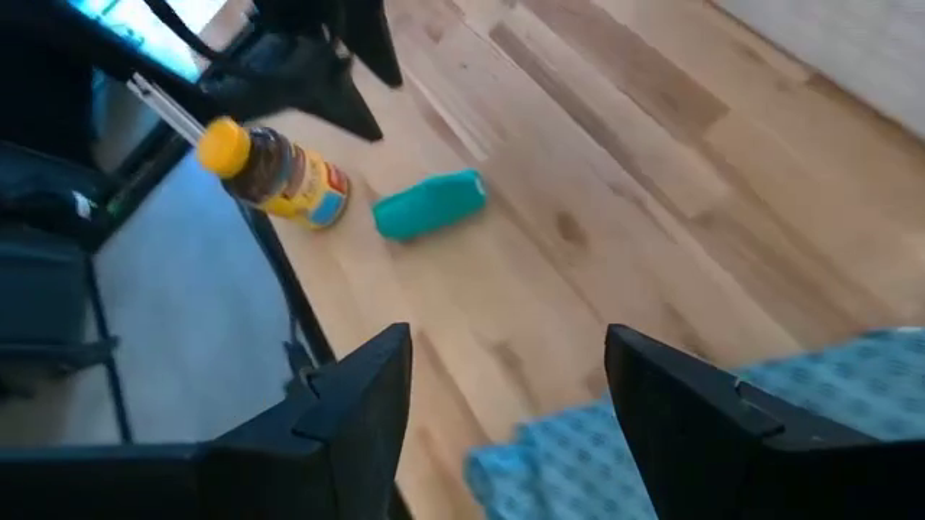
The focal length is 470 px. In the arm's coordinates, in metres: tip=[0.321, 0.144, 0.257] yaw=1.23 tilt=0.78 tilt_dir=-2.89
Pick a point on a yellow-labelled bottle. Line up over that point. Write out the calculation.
Yellow-labelled bottle: at (278, 175)
Where the gripper would land: (665, 374)
Error right in the picture ≈ -0.301 m
Error up in the picture ≈ 0.176 m
Picture right, in the arm's axes = (cos(yaw), sin(yaw)) = (cos(1.23), sin(1.23)) = (0.334, 0.942)
Picture up, in the arm's axes = (-sin(yaw), cos(yaw)) = (-0.942, 0.334)
Move = error right × picture right + error up × picture up = -0.301 × (0.334, 0.942) + 0.176 × (-0.942, 0.334) = (-0.266, -0.225) m
New position = tip + move = (0.321, 0.144) + (-0.266, -0.225) = (0.055, -0.081) m
Distance to move = √((-0.266)² + (-0.225)²) = 0.348 m
Lined up before the move (within 0.02 m)? 0.348 ≥ 0.02, so no
